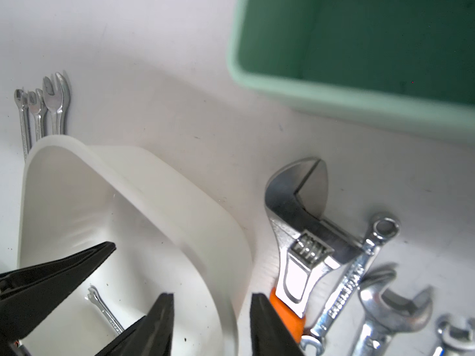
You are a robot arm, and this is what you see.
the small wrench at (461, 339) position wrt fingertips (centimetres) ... right: 12, then down: 2, then forward: 0
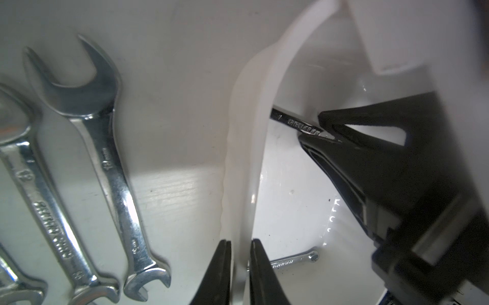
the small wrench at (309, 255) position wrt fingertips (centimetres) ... right: 8, then down: 11, then forward: 7
